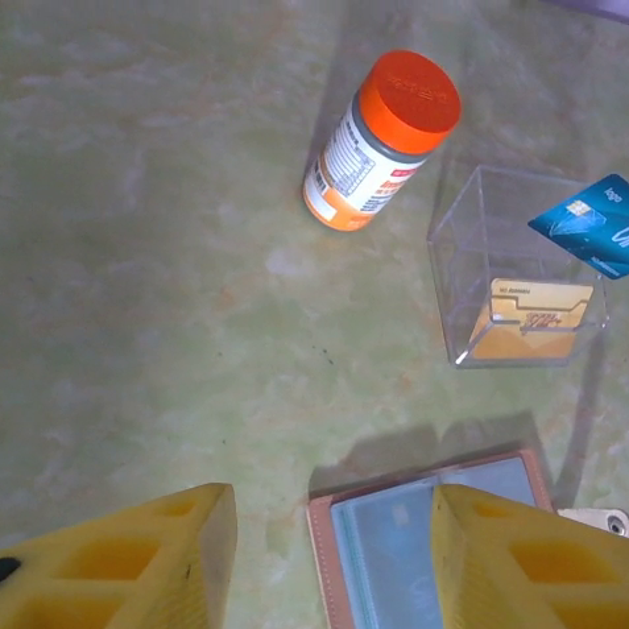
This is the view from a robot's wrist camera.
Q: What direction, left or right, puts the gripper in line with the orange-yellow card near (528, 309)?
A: right
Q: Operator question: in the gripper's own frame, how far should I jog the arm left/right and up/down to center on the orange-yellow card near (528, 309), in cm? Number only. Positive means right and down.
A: (13, 9)
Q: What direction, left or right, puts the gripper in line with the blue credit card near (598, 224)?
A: right
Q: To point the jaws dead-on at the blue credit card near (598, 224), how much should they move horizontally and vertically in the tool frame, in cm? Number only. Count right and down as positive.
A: (14, 2)
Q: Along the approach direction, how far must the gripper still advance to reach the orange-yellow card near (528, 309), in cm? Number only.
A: 23
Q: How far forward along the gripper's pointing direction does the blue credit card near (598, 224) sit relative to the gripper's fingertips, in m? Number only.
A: 0.21
